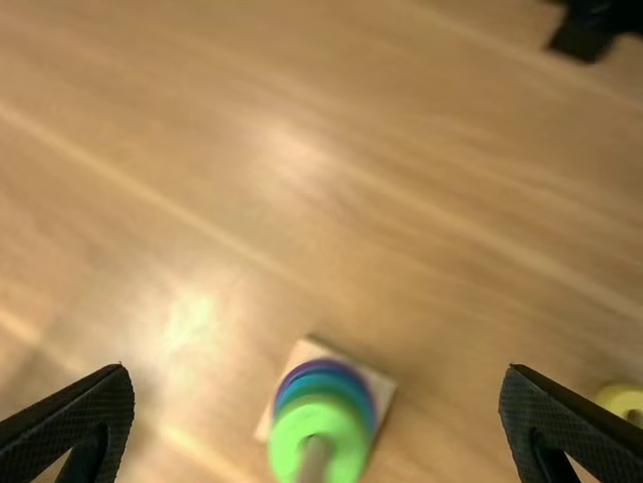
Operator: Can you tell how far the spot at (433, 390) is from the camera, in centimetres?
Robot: Roughly 31.3 centimetres from the viewpoint.
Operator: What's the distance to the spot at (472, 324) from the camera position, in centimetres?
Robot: Around 32.1 centimetres.
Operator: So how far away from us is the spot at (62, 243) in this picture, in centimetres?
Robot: Around 36.0 centimetres.
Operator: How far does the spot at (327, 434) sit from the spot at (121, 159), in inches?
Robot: 12.3 inches
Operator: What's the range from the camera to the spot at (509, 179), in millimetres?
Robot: It's 340 millimetres away.
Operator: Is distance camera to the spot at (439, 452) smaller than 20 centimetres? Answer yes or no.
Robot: no
